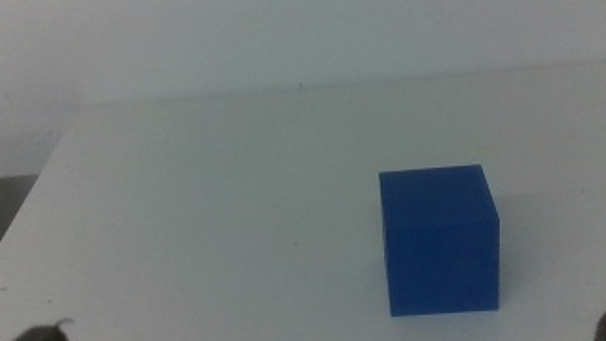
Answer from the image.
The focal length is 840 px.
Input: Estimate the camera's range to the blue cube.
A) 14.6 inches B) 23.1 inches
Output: A
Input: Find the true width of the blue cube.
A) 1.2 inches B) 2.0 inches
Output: B
